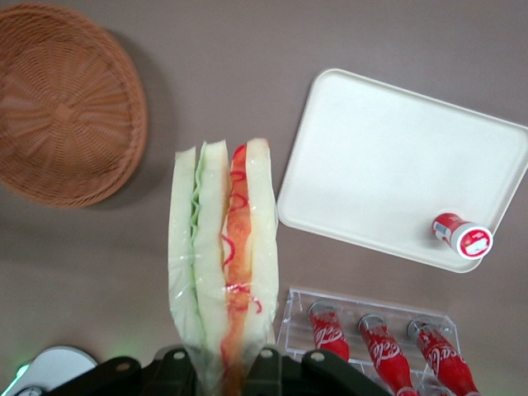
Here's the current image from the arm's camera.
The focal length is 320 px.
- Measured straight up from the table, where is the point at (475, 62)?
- Approx. 0 mm.
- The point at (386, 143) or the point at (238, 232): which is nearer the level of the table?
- The point at (386, 143).
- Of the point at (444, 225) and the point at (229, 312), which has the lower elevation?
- The point at (444, 225).
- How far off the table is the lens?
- Approx. 540 mm.
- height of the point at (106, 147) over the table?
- Approx. 22 mm.
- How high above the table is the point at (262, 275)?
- Approx. 420 mm.
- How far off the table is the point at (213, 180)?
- Approx. 399 mm.
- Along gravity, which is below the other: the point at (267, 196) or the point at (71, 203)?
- The point at (71, 203).
